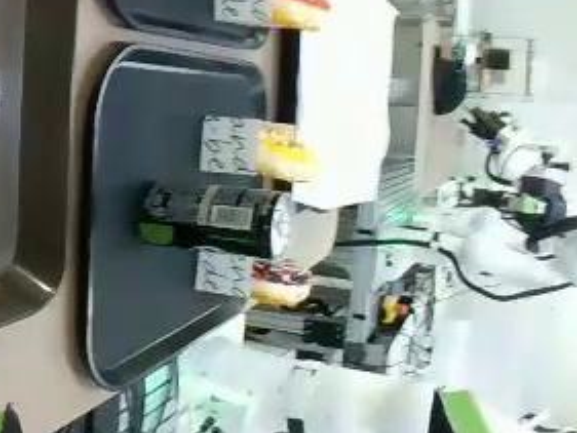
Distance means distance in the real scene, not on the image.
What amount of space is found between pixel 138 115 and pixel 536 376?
344.8 centimetres

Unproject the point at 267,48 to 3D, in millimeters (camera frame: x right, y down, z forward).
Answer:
(-20, -182, 793)

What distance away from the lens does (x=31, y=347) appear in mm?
454

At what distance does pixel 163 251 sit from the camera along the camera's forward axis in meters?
0.614

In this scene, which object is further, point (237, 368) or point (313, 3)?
point (237, 368)

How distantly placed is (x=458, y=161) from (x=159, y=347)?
255.0 cm

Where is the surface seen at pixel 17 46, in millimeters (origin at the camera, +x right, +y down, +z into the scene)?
(-155, -99, 403)

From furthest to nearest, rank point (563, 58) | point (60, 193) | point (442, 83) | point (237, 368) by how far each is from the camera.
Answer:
point (563, 58)
point (442, 83)
point (237, 368)
point (60, 193)

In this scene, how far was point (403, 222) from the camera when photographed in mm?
2913

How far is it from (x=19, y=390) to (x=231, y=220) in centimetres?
19.1

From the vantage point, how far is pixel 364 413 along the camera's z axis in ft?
3.354

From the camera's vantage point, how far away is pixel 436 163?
279.7 cm

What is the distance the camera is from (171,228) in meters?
0.554

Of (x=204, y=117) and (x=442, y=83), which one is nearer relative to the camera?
(x=204, y=117)

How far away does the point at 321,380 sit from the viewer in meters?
1.060

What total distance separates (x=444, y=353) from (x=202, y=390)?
2.550m

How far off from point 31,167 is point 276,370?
0.733 meters

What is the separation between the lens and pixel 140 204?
568 millimetres

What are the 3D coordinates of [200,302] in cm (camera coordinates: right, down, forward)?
(-8.2, 8.2, 69.9)

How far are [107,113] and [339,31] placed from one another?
0.483m

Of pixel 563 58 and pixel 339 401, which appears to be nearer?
pixel 339 401

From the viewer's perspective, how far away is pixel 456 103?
2.747 m

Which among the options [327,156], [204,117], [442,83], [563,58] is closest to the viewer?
[204,117]
